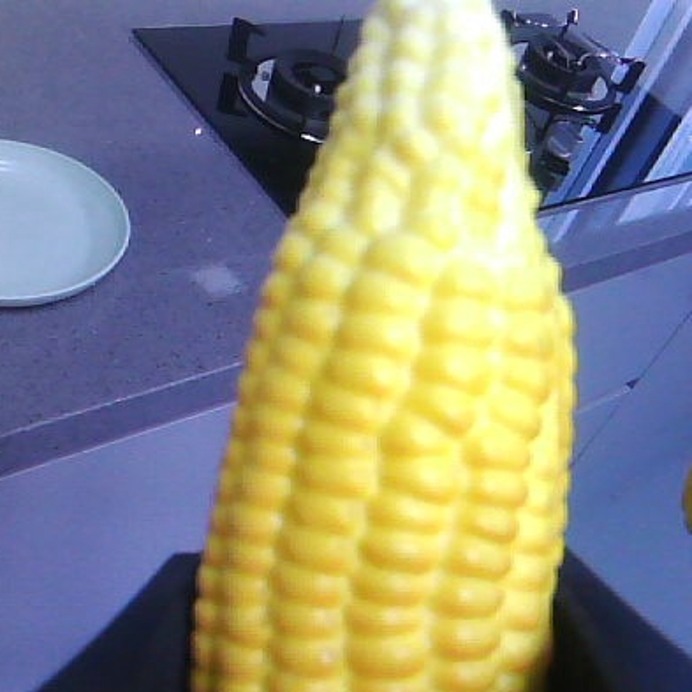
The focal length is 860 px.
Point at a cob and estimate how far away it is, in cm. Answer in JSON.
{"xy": [384, 546], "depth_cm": 8.7}
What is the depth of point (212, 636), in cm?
9.5
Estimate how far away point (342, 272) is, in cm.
8.9
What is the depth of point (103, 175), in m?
0.80
